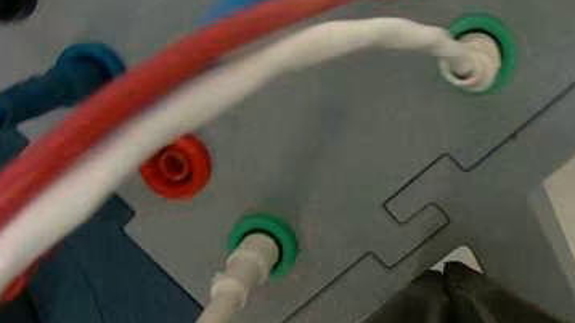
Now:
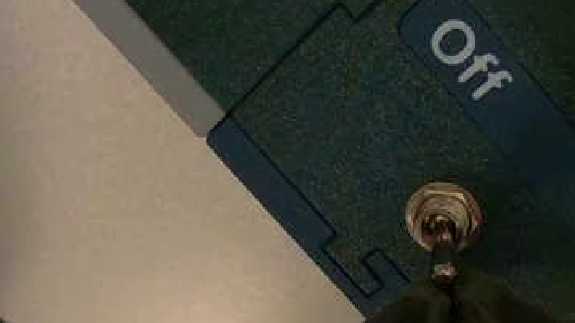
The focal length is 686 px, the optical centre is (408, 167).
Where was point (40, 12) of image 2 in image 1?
out of view
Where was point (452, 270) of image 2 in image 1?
on the gripper
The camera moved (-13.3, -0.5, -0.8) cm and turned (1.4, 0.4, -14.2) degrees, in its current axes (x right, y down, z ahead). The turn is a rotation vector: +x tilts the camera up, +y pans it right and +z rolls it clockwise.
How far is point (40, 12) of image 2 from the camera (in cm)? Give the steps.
Match in image 1: out of view, so can't triangulate
Estimated depth ≈ 25.1 cm
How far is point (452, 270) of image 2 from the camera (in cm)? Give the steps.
Match in image 1: it moves with the camera, so can't triangulate
Estimated depth ≈ 13.4 cm
